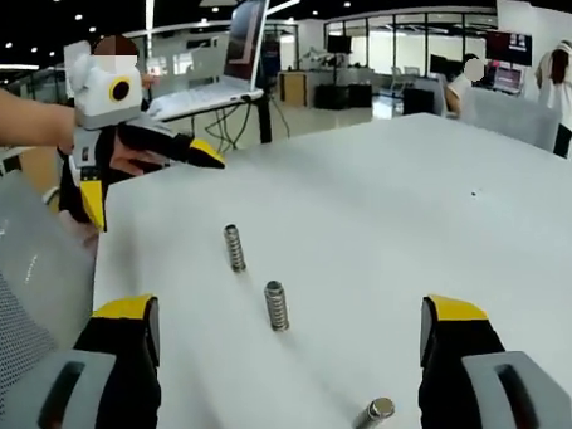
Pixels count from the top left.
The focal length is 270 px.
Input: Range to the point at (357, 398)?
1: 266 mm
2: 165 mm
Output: 2
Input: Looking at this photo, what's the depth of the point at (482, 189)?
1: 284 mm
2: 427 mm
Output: 2
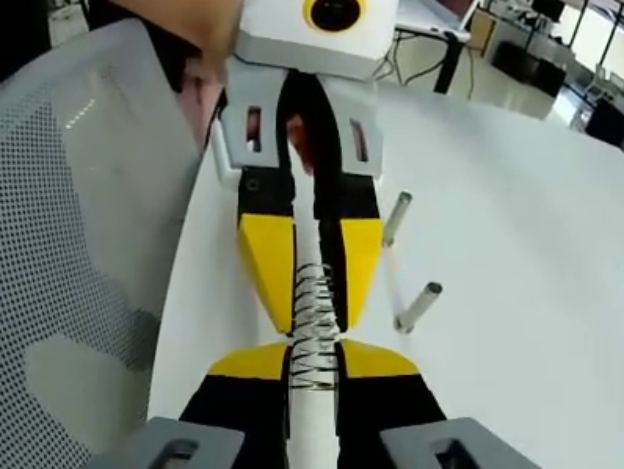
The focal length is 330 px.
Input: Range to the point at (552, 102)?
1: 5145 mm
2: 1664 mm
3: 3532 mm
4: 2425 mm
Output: 3
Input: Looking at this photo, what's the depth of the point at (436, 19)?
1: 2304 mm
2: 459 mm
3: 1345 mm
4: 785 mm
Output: 2
